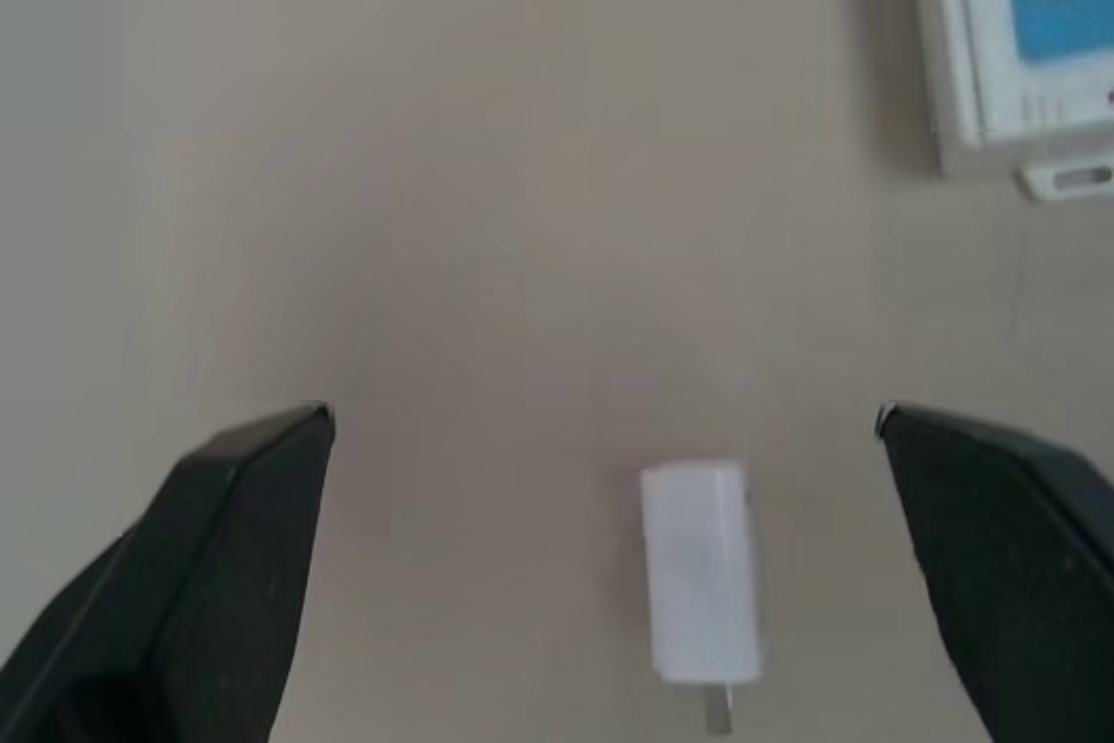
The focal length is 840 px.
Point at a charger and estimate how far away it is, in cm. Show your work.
Pixel: (700, 567)
Endpoints: (649, 601), (756, 593)
Size in the image = √((756 - 649)² + (601 - 593)²) = 107 px
True size ≈ 2.2 cm
Distance = focal length · true size / size in the image = 840 · 2.2 / 107 = 17.3 cm
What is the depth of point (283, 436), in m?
0.085
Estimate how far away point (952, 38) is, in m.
0.169
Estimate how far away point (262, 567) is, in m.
0.078
